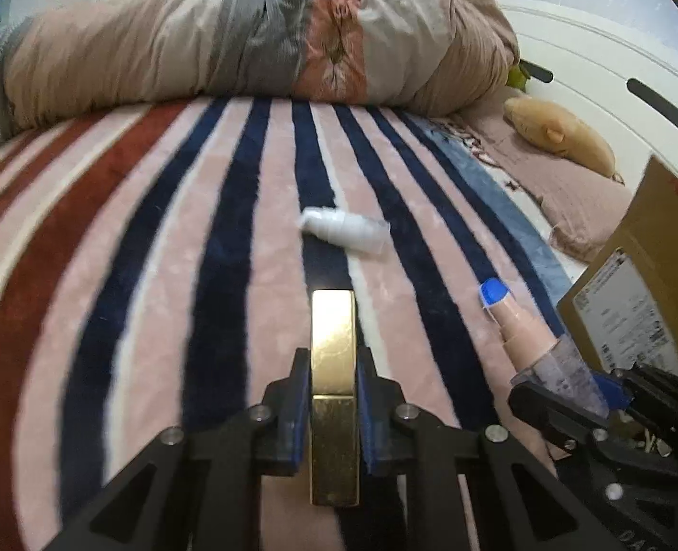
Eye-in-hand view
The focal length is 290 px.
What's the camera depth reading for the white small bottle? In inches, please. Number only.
7.8
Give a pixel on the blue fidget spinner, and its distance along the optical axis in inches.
not found
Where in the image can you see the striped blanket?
column 143, row 292
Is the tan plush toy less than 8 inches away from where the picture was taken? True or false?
false
